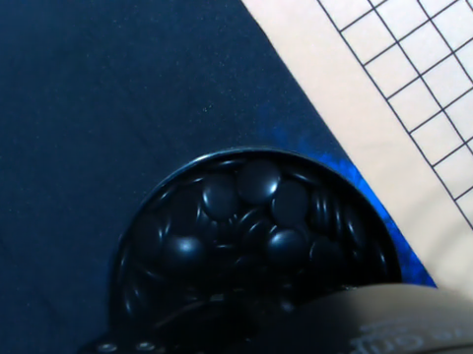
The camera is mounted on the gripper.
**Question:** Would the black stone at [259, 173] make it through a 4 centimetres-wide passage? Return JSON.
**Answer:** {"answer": true}

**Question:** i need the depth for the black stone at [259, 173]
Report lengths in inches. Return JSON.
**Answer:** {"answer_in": 7.9}

